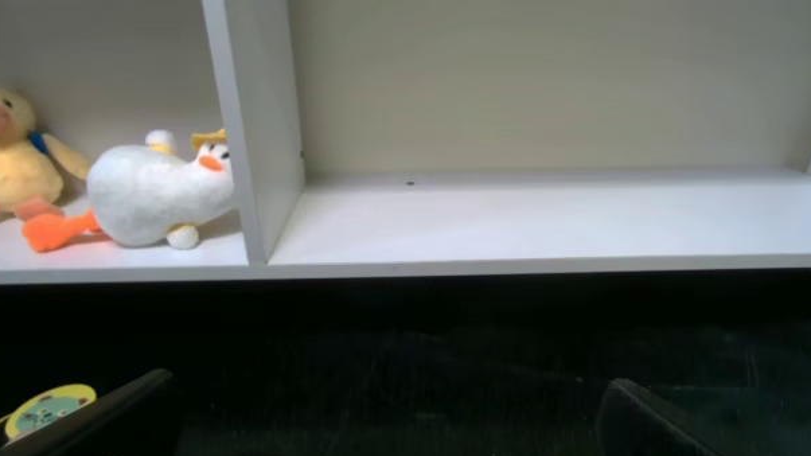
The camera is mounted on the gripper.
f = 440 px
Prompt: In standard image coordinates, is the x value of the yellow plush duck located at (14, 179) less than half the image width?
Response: yes

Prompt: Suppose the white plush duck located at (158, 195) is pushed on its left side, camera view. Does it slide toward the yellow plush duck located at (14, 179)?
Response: no

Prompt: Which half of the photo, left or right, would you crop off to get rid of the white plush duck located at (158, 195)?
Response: left

